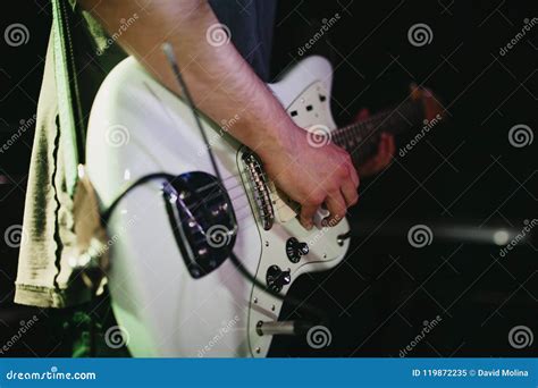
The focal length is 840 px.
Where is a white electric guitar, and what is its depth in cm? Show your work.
Position in the image: (209, 213)
Endpoints: (154, 354), (304, 59)
Size in pixels = √((304 − 154)² + (354 − 59)²) = 331 px
Real size ≈ 43.7 cm
Depth = focal length × real size / size in pixels = 840 × 43.7 / 331 = 110.9 cm
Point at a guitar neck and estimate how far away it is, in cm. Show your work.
Position in the image: (375, 127)
Endpoints: (341, 146), (422, 107)
Size in pixels = √((422 − 341)² + (146 − 107)²) = 90 px
Real size ≈ 16.5 cm
Depth = focal length × real size / size in pixels = 840 × 16.5 / 90 = 154.0 cm
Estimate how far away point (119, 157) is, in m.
1.06
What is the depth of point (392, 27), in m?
1.57
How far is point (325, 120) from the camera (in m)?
1.39
